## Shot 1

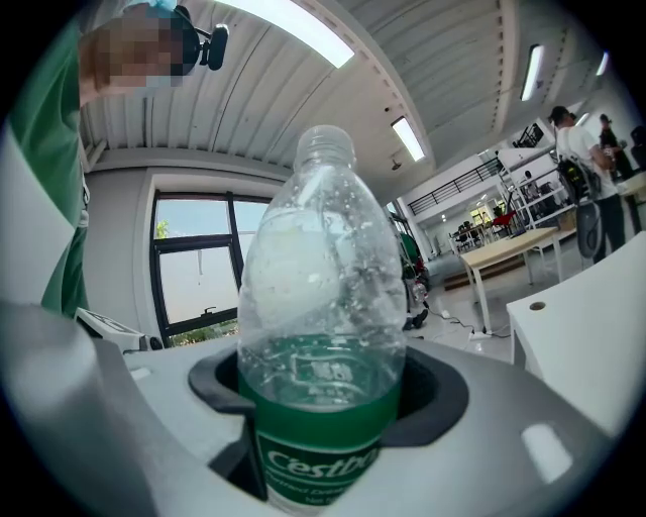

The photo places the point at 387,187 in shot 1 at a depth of 3.56m.
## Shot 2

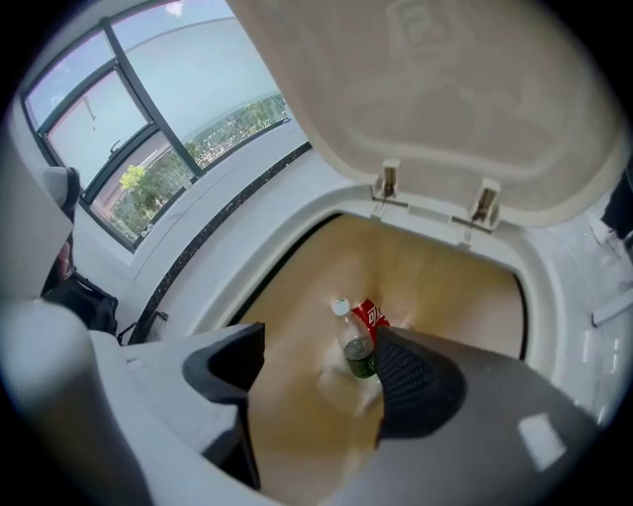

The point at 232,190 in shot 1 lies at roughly 1.73m from the camera.
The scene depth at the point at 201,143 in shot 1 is 1.16m.
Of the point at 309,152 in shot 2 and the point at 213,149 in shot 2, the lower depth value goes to the point at 213,149 in shot 2.
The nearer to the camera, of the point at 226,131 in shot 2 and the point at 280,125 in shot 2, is the point at 226,131 in shot 2.
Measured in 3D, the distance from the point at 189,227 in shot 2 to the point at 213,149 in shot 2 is 0.81m.
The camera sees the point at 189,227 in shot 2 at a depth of 1.02m.
